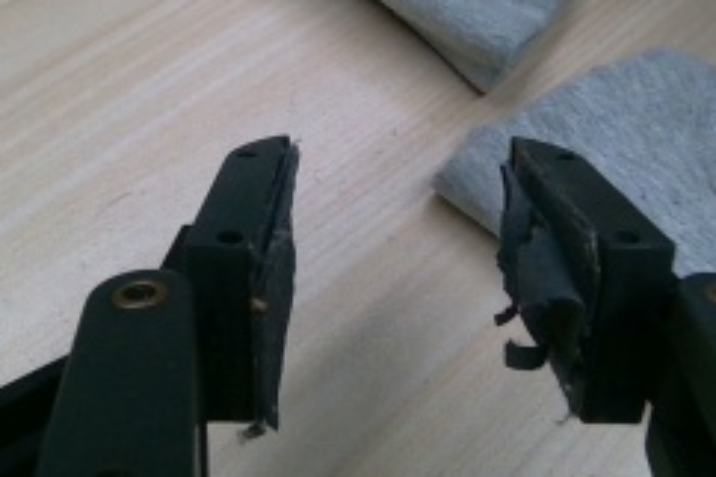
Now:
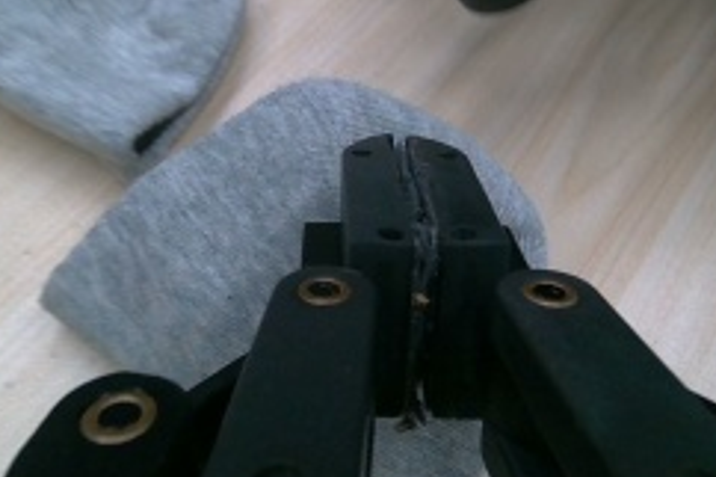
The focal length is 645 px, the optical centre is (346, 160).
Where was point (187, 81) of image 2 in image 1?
[536, 13]
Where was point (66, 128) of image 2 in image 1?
[456, 28]
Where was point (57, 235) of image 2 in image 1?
[418, 124]
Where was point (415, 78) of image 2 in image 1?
out of view
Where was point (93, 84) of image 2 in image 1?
out of view
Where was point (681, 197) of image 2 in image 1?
out of view
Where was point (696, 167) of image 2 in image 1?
out of view
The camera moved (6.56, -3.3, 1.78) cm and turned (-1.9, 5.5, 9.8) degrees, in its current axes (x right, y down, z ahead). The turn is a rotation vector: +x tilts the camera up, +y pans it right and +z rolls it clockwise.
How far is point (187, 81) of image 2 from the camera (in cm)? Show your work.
Match in image 1: (536, 13)
Lens distortion: small
Corrected for the turn = (536, 13) rotated by (1.9, -5.5, -9.8) degrees = (443, -31)
Disparity in x = 443 - 187 = 256 px
Pixels from centre = 443 - 346 = 97 px
Depth = (focal length × move right - pixels from centre × move ahead) / disparity = (645 × 6.56 - 97 × 1.78) / 256 = (4231.2 - 172.66) / 256 = 4058.54 / 256 = 15.9 cm
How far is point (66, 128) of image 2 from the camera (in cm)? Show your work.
Match in image 1: (456, 28)
Lens distortion: small
Corrected for the turn = (456, 28) rotated by (1.9, -5.5, -9.8) degrees = (368, -4)
Disparity in x = 368 - 66 = 302 px
Pixels from centre = 368 - 346 = 22 px
Depth = (focal length × move right - pixels from centre × move ahead) / disparity = (645 × 6.56 - 22 × 1.78) / 302 = (4231.2 - 39.16) / 302 = 4192.04 / 302 = 13.9 cm
